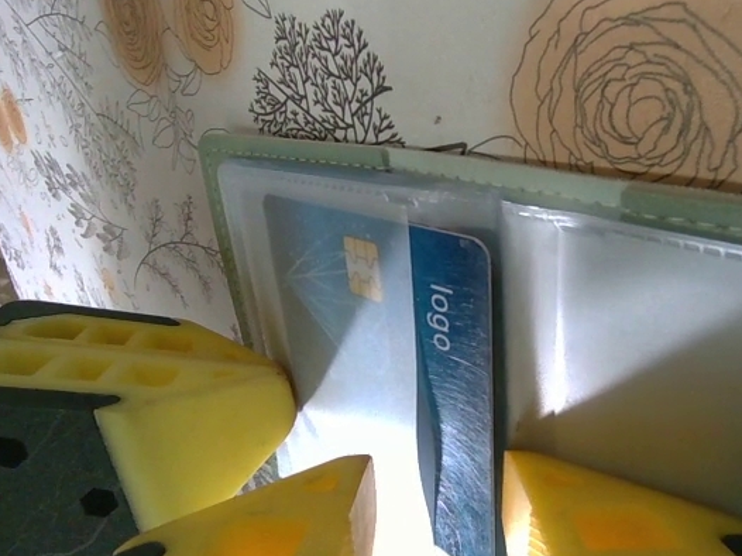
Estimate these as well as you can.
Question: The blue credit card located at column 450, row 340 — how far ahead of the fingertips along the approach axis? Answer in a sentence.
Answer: In the gripper's forward direction, the gap from the tips to the blue credit card located at column 450, row 340 measures 7 mm.

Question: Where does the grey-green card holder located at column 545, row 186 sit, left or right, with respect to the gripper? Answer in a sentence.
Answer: With respect to the fingers, the grey-green card holder located at column 545, row 186 is located on the right.

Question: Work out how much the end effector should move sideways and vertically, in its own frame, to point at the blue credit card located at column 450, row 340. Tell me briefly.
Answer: Move 2 mm to the right and 23 mm up.

